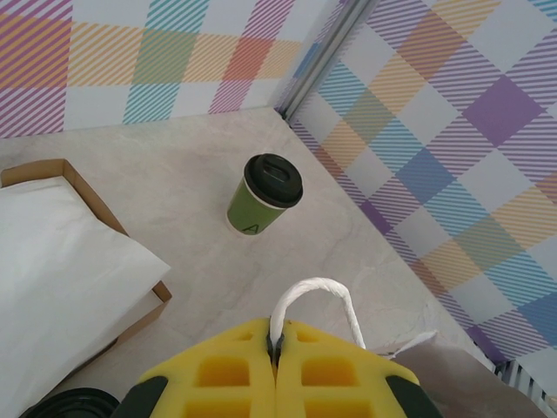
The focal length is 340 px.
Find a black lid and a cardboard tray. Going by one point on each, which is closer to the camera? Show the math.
Black lid: pixel (271, 176), depth ≈ 45.4 cm
Cardboard tray: pixel (45, 169), depth ≈ 38.3 cm
Compare the depths: 38.3 < 45.4
Closer to the camera: cardboard tray
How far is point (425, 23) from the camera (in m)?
0.626
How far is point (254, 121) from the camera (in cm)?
73.6
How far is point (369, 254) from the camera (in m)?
0.659
